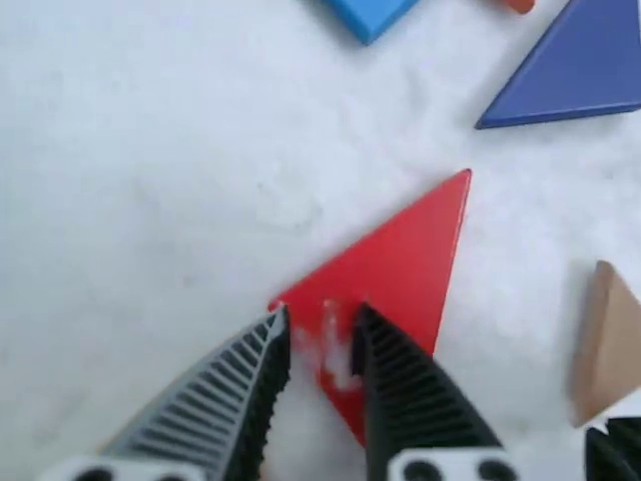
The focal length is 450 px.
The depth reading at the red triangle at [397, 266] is 124 mm.
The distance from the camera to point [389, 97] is 117 mm.
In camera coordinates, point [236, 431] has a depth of 88 mm.
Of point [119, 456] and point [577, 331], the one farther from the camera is point [577, 331].
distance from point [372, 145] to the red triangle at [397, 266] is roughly 33 mm
